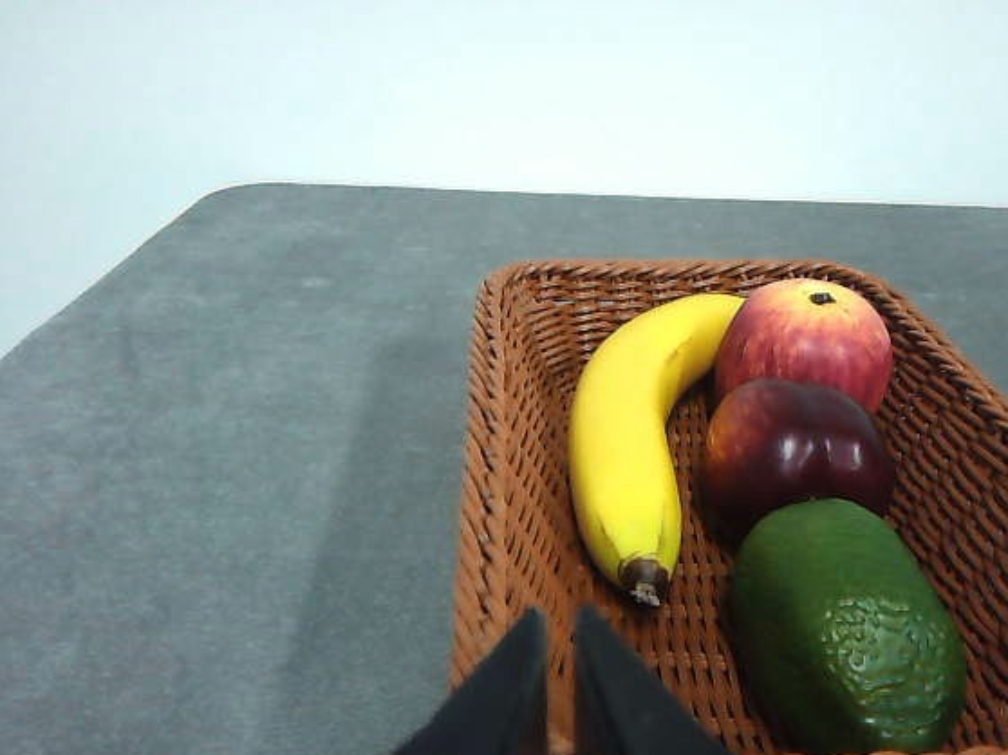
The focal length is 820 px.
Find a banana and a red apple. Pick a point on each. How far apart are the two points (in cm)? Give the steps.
Banana: at (629, 443), depth ≈ 28.9 cm
Red apple: at (804, 336), depth ≈ 31.7 cm
Offset across the image ≈ 8.1 cm
Depth offset = 31.7 - 28.9 = 2.8 cm
Straight-line distance = √(offset across the image² + depth offset²) = √(8.1² + 2.8²) = 8.6 cm
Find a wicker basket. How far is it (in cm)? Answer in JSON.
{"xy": [513, 524], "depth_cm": 24.7}
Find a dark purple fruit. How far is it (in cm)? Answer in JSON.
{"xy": [795, 450], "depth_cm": 27.0}
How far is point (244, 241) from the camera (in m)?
0.576
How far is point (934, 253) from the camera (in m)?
0.606
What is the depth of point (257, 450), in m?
0.361
